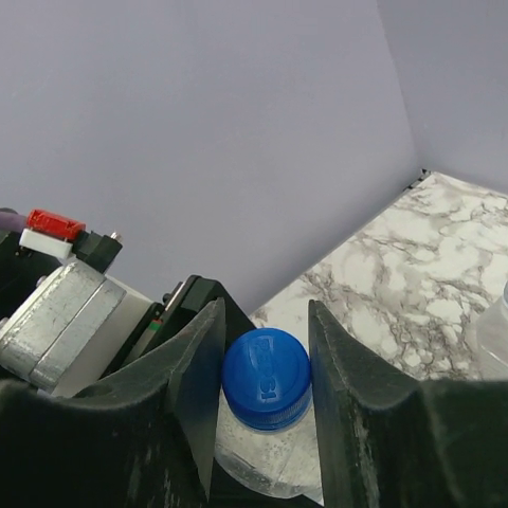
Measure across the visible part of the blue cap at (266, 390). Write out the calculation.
Actual span ≈ 3.2 cm
Edges: (266, 328), (266, 430)
Span in the image = 430 - 328 = 102 px
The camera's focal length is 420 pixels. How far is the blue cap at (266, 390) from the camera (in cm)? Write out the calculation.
Distance = focal length × actual span / span in the image = 420 × 3.2 / 102 = 13.2 cm
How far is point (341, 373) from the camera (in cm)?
8.3
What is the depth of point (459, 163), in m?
0.813
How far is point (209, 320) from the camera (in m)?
0.122
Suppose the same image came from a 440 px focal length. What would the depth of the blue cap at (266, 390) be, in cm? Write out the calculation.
Distance = focal length × actual span / span in the image = 440 × 3.2 / 102 = 13.8 cm
